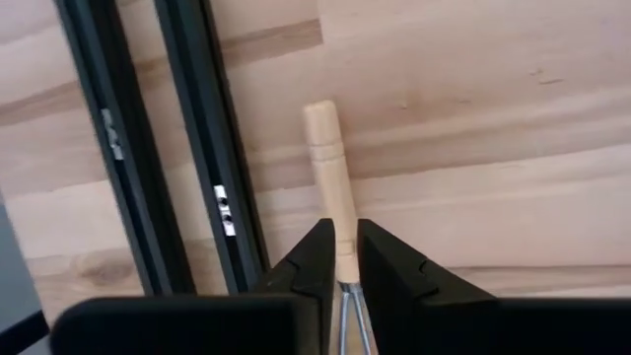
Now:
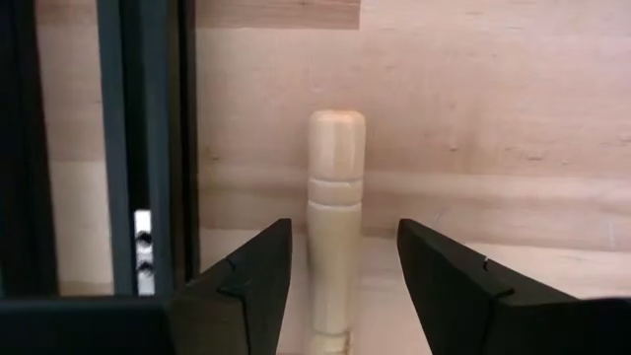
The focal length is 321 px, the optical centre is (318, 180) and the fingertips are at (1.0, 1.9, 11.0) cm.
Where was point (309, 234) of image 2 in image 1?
[316, 181]
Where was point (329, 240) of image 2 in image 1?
[327, 182]
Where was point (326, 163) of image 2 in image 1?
[315, 136]
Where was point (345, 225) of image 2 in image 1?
[336, 171]
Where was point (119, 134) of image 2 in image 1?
[198, 143]
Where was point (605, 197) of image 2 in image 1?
[526, 118]
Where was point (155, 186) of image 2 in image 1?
[222, 170]
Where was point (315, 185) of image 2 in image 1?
[313, 150]
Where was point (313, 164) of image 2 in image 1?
[308, 138]
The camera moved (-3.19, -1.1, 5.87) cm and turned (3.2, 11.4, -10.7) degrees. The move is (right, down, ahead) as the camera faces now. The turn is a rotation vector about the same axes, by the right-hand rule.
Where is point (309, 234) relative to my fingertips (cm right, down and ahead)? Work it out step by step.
Match in image 1: (316, 181)
Lens distortion: small
Corrected for the turn = (316, 181) rotated by (-3.2, -11.4, 10.7) degrees = (250, 193)
Disparity in x = 250 − 309 = -59 px
Pixels from centre = 250 − 318 = -68 px
Depth = (focal length × move right − pixels from centre × move ahead) / disparity = (321 × (-3.19) − (-68) × 5.87) / (-59) = (-1023.99 − (-399.16)) / (-59) = -624.83 / (-59) = 10.6 cm
Right of the camera = (x − centre x) × depth / focal length = (309 − 318) × 10.6 / 321 = -0.3 cm
Down from the camera = (y − centre y) × depth / focal length = (234 − 180) × 10.6 / 321 = 1.8 cm
From the fingertips = (right, down, depth) − fingertips = (-0.3, 1.8, 10.6) − (1.0, 1.9, 11.0) = (-1.3, -0.1, -0.4) cm
If I closed now, would that point be between the fingertips? yes
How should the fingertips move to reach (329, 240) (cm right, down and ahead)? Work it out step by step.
Match in image 1: (327, 182)
Lens distortion: small
Corrected for the turn = (327, 182) rotated by (-3.2, -11.4, 10.7) degrees = (261, 196)
Disparity in x = 261 − 329 = -68 px
Pixels from centre = 261 − 318 = -57 px
Depth = (focal length × move right − pixels from centre × move ahead) / disparity = (321 × (-3.19) − (-57) × 5.87) / (-68) = (-1023.99 − (-334.59)) / (-68) = -689.4 / (-68) = 10.1 cm
Right of the camera = (x − centre x) × depth / focal length = (329 − 318) × 10.1 / 321 = 0.3 cm
Down from the camera = (y − centre y) × depth / focal length = (240 − 180) × 10.1 / 321 = 1.9 cm
From the fingertips = (right, down, depth) − fingertips = (0.3, 1.9, 10.1) − (1.0, 1.9, 11.0) = (-0.7, 0.0, -0.9) cm
If I closed now, would that point be between the fingertips? yes
